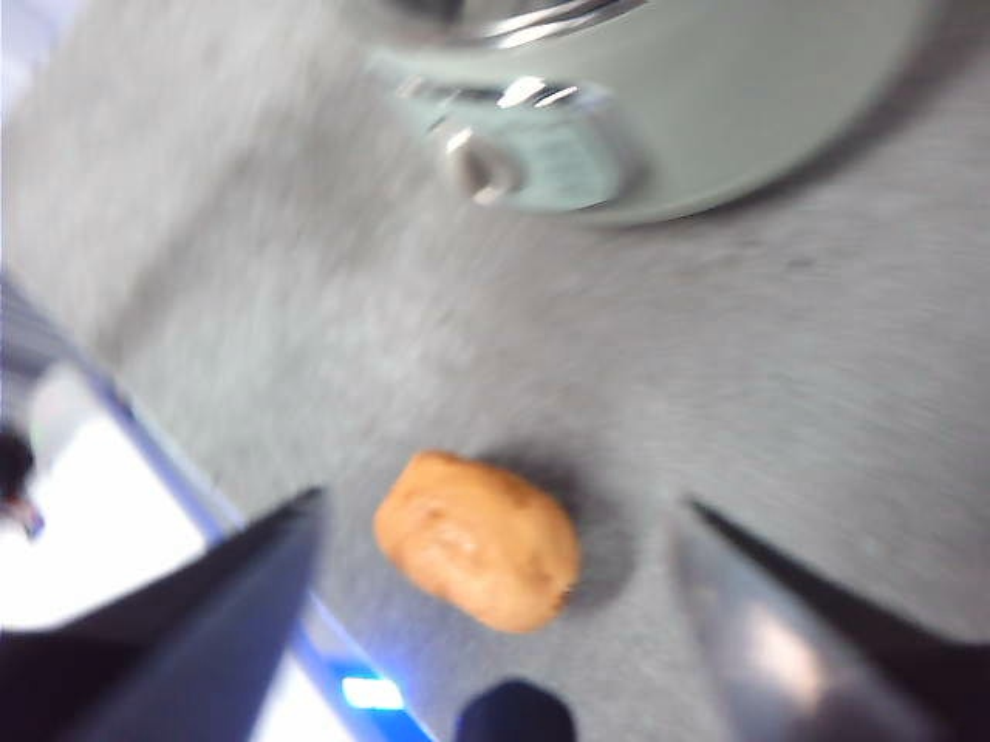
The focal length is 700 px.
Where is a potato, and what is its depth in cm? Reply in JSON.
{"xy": [478, 540], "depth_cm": 26.8}
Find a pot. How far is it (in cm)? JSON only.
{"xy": [682, 110], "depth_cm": 24.4}
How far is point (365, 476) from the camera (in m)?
0.360
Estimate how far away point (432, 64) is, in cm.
25.2
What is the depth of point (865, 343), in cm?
27.3
